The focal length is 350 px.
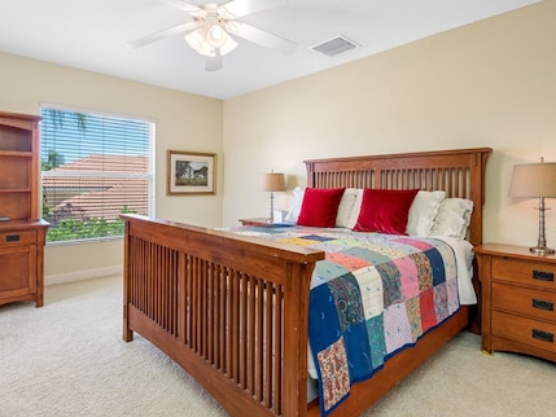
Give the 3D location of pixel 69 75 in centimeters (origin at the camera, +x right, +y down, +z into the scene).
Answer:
(-243, -155, 375)

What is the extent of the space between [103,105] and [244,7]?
111 inches

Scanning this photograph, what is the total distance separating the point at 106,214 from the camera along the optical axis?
4.32 metres

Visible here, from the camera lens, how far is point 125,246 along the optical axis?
2654 millimetres

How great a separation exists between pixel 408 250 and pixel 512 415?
956 mm

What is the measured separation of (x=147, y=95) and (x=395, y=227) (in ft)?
11.4

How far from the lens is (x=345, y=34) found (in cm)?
323

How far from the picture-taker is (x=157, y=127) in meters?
4.64

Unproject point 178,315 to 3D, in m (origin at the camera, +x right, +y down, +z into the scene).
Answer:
(-0.61, 0.64, 2.10)

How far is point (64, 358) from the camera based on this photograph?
7.52 feet

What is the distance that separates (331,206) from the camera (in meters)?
3.55

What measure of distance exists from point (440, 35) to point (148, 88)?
134 inches

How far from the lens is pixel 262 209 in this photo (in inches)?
196

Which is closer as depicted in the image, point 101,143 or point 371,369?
point 371,369

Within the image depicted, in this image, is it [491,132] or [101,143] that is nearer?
[491,132]

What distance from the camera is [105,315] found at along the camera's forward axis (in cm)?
303

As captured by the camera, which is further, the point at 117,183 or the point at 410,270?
the point at 117,183

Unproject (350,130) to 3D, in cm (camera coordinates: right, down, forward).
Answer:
(78, -88, 401)

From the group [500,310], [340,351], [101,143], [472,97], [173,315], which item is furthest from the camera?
[101,143]

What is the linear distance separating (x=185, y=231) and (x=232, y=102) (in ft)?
12.6

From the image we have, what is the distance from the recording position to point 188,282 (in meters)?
2.00

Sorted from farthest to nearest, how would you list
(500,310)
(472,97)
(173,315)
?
(472,97) → (500,310) → (173,315)

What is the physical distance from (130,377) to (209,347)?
68cm
